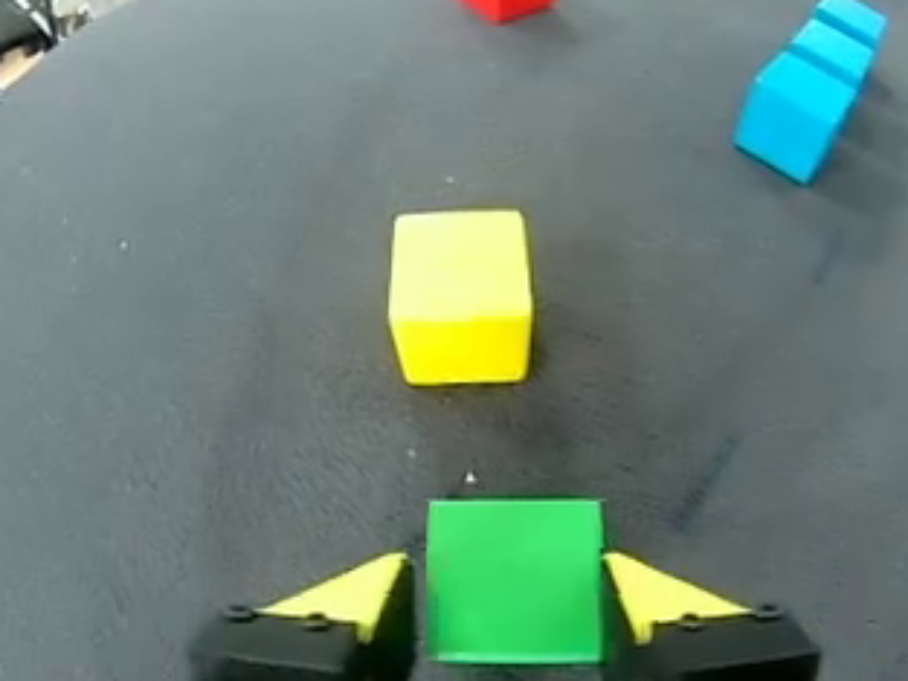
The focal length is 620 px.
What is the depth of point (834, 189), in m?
0.190
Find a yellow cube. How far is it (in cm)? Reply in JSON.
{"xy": [459, 311], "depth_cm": 12.7}
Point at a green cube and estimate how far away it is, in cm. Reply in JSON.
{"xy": [512, 566], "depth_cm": 10.2}
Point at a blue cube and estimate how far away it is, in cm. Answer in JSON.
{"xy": [802, 102], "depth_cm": 17.5}
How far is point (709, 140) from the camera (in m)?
0.200
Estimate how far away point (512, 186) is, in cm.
18.5
